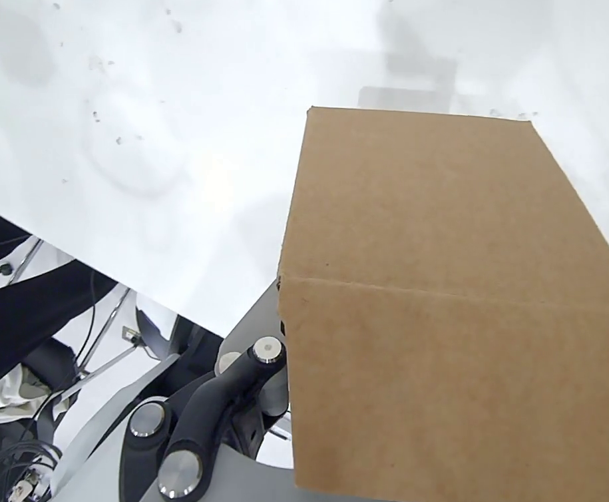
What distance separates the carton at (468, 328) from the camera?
6cm
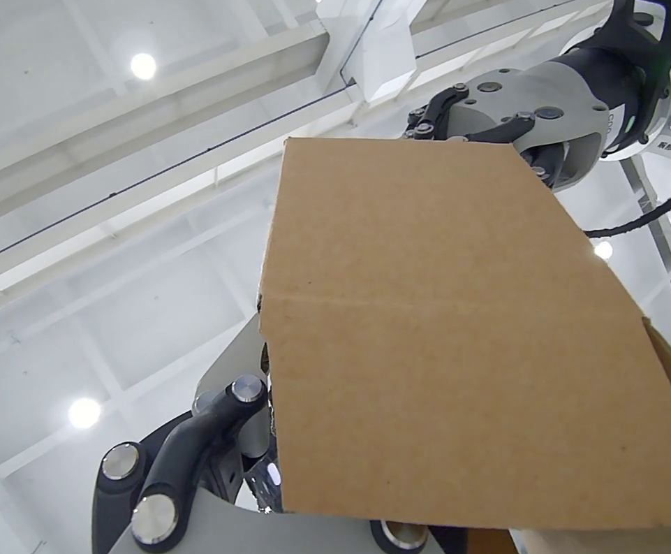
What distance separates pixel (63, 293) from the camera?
317cm
